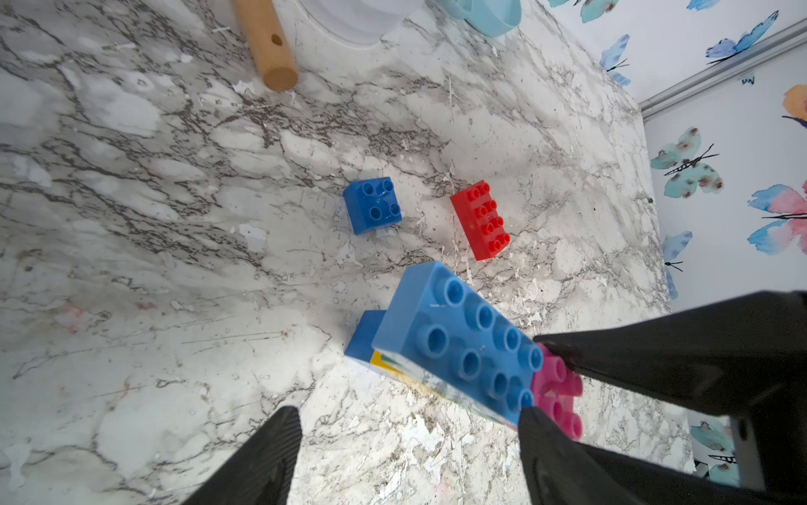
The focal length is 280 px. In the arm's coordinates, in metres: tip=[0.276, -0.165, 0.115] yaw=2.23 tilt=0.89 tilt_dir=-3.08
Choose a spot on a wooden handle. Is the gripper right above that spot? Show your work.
Wooden handle: pixel (267, 48)
Going straight down, the gripper lands at: (313, 376)
Gap right in the image ≈ -0.049 m
Gap up in the image ≈ 0.176 m
Image right, in the arm's axes = (cos(yaw), sin(yaw)) = (cos(2.23), sin(2.23)) = (-0.612, 0.790)
Image up, in the arm's axes = (-sin(yaw), cos(yaw)) = (-0.790, -0.612)
Move = gap right · image right + gap up · image up = -0.049 · (-0.612, 0.790) + 0.176 · (-0.790, -0.612) = (-0.109, -0.146) m
Goal = tip + move = (0.276, -0.165) + (-0.109, -0.146) = (0.167, -0.311) m
Distance to move = √((-0.109)² + (-0.146)²) = 0.182 m
Lined up (within 0.02 m)? 0.182 ≥ 0.02, so no
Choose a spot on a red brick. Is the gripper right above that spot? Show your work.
Red brick: pixel (481, 220)
Going straight down, the gripper lands at: (313, 376)
Gap right in the image ≈ 0.138 m
Gap up in the image ≈ 0.117 m
Image right, in the arm's axes = (cos(yaw), sin(yaw)) = (cos(2.23), sin(2.23)) = (-0.612, 0.790)
Image up, in the arm's axes = (-sin(yaw), cos(yaw)) = (-0.790, -0.612)
Move = gap right · image right + gap up · image up = 0.138 · (-0.612, 0.790) + 0.117 · (-0.790, -0.612) = (-0.177, 0.037) m
Goal = tip + move = (0.276, -0.165) + (-0.177, 0.037) = (0.099, -0.128) m
Distance to move = √((-0.177)² + 0.037²) = 0.181 m
Lined up (within 0.02 m)? 0.181 ≥ 0.02, so no
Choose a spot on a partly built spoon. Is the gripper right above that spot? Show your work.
Partly built spoon: pixel (458, 337)
Going straight down, the gripper lands at: (313, 376)
Gap right in the image ≈ 0.008 m
Gap up in the image ≈ 0.024 m
Image right, in the arm's axes = (cos(yaw), sin(yaw)) = (cos(2.23), sin(2.23)) = (-0.612, 0.790)
Image up, in the arm's axes = (-sin(yaw), cos(yaw)) = (-0.790, -0.612)
Move = gap right · image right + gap up · image up = 0.008 · (-0.612, 0.790) + 0.024 · (-0.790, -0.612) = (-0.024, -0.008) m
Goal = tip + move = (0.276, -0.165) + (-0.024, -0.008) = (0.252, -0.173) m
Distance to move = √((-0.024)² + (-0.008)²) = 0.025 m
Lined up (within 0.02 m)? 0.025 ≥ 0.02, so no
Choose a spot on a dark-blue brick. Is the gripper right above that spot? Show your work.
Dark-blue brick: pixel (373, 205)
Going straight down, the gripper lands at: (313, 376)
Gap right in the image ≈ 0.027 m
Gap up in the image ≈ 0.105 m
Image right, in the arm's axes = (cos(yaw), sin(yaw)) = (cos(2.23), sin(2.23)) = (-0.612, 0.790)
Image up, in the arm's axes = (-sin(yaw), cos(yaw)) = (-0.790, -0.612)
Move = gap right · image right + gap up · image up = 0.027 · (-0.612, 0.790) + 0.105 · (-0.790, -0.612) = (-0.099, -0.043) m
Goal = tip + move = (0.276, -0.165) + (-0.099, -0.043) = (0.177, -0.208) m
Distance to move = √((-0.099)² + (-0.043)²) = 0.108 m
Lined up (within 0.02 m)? 0.108 ≥ 0.02, so no
